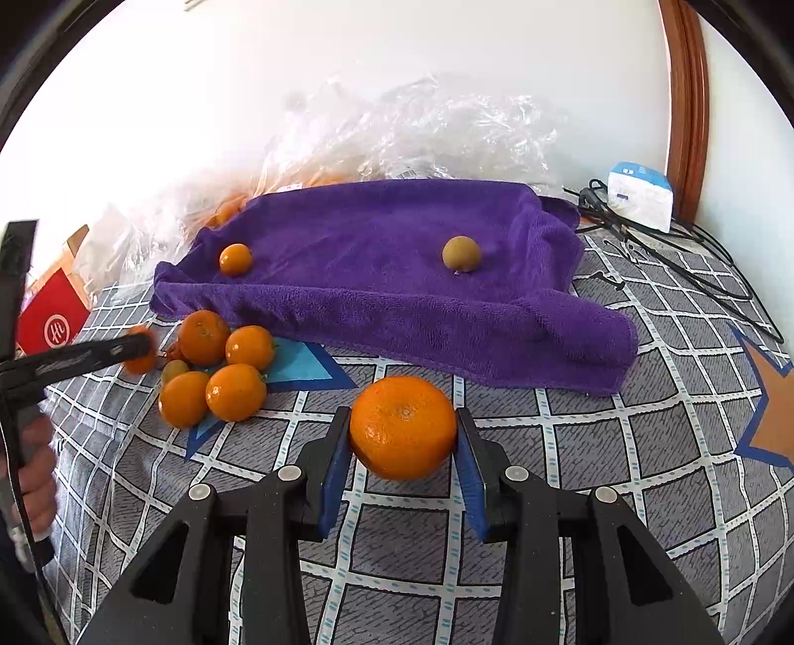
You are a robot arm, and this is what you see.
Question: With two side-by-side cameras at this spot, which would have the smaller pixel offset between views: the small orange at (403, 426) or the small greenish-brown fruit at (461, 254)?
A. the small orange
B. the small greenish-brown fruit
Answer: B

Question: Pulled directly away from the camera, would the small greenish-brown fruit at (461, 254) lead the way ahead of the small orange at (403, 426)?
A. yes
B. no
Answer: A

